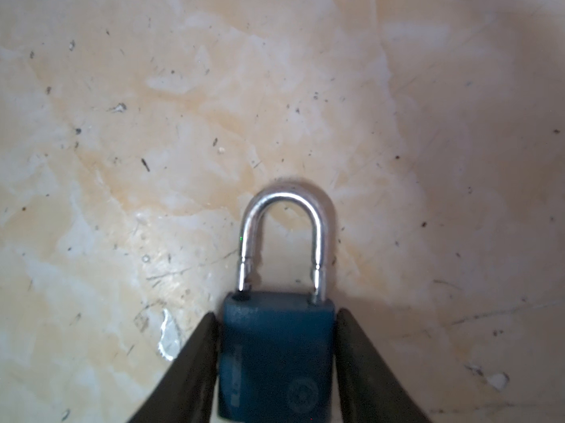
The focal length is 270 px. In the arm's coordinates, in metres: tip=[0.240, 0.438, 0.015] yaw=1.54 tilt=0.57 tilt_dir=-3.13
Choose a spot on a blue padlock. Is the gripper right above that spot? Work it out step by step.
Blue padlock: pixel (275, 354)
Spot straight below the gripper: (269, 331)
Error right in the image ≈ 0.002 m
Error up in the image ≈ -0.003 m
Image right, in the arm's axes = (cos(yaw), sin(yaw)) = (cos(1.54), sin(1.54)) = (0.031, 1.000)
Image up, in the arm's axes = (-sin(yaw), cos(yaw)) = (-1.000, 0.031)
Move = error right × image right + error up × image up = 0.002 × (0.031, 1.000) + (-0.003) × (-1.000, 0.031) = (0.003, 0.002) m
Goal = tip + move = (0.240, 0.438) + (0.003, 0.002) = (0.243, 0.440) m
Length of the move = √(0.003² + 0.002²) = 0.004 m
Lined up (within 0.02 m)? 0.004 < 0.02, so yes
